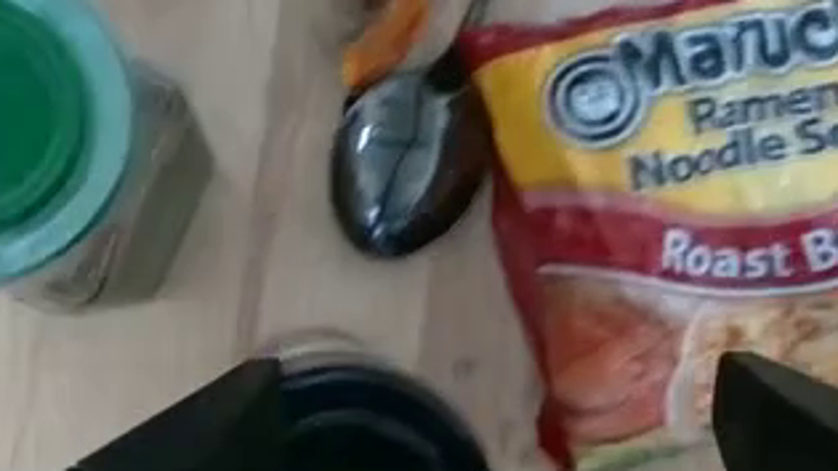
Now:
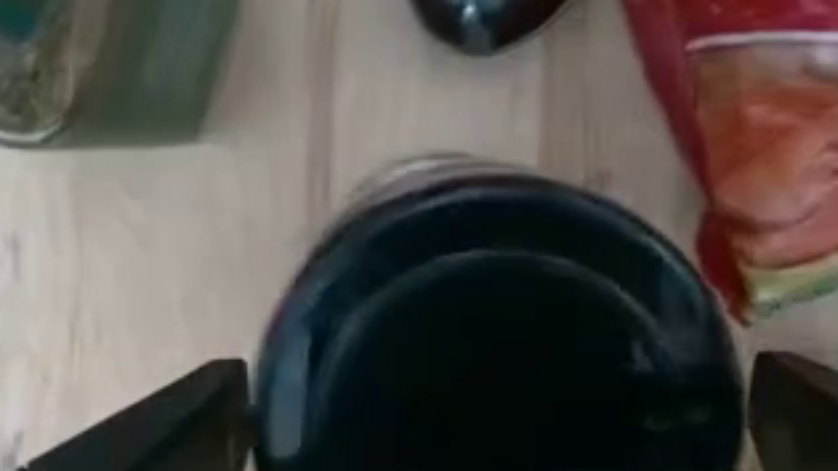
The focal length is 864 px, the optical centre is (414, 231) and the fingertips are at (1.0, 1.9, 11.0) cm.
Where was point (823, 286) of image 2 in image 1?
[629, 461]
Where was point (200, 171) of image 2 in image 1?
[148, 326]
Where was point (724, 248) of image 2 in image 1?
[557, 426]
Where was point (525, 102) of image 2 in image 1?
[413, 297]
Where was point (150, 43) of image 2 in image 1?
[149, 239]
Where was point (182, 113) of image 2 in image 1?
[151, 282]
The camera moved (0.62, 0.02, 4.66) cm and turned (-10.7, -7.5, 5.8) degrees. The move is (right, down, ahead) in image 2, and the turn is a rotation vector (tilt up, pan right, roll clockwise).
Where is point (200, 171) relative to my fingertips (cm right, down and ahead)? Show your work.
Match in image 1: (148, 326)
Lens distortion: small
Without the rotation = (148, 326) rotated by (10.7, 7.5, -5.8) degrees = (271, 184)
Disparity in x = 271 - 200 = 71 px
Pixels from centre = 271 - 414 = -143 px
Depth = (focal length * move right - pixels from centre * move ahead) / disparity = (864 * 0.62 - (-143) * 4.66) / 71 = (535.68 - (-666.38)) / 71 = 1202.06 / 71 = 16.9 cm
Right of the camera = (x - centre x) * depth / focal length = (200 - 414) * 16.9 / 864 = -4.2 cm
Down from the camera = (y - centre y) * depth / focal length = (171 - 231) * 16.9 / 864 = -1.2 cm
From the fingertips = (right, down, depth) - fingertips = (-4.2, -1.2, 16.9) - (1.0, 1.9, 11.0) = (-5.2, -3.1, 5.9) cm
Would the fingertips close on that exact spot? no
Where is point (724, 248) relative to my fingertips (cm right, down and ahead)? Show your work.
Match in image 1: (557, 426)
Lens distortion: small
Without the rotation = (557, 426) rotated by (10.7, 7.5, -5.8) degrees = (683, 244)
Disparity in x = 683 - 724 = -41 px
Pixels from centre = 683 - 414 = 269 px
Depth = (focal length * move right - pixels from centre * move ahead) / disparity = (864 * 0.62 - 269 * 4.66) / (-41) = (535.68 - 1253.54) / (-41) = -717.86 / (-41) = 17.5 cm
Right of the camera = (x - centre x) * depth / focal length = (724 - 414) * 17.5 / 864 = 6.3 cm
Down from the camera = (y - centre y) * depth / focal length = (248 - 231) * 17.5 / 864 = 0.3 cm
From the fingertips = (right, down, depth) - fingertips = (6.3, 0.3, 17.5) - (1.0, 1.9, 11.0) = (5.3, -1.6, 6.5) cm
Would the fingertips close on that exact spot? no
